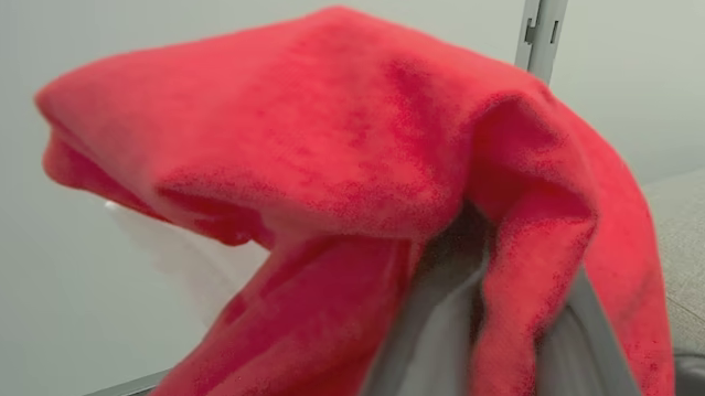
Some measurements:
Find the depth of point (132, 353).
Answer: 0.680 m
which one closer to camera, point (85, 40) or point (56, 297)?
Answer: Point (85, 40)
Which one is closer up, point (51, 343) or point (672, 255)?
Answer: Point (672, 255)
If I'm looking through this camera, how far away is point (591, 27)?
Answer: 0.770 m
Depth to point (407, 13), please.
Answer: 0.625 m
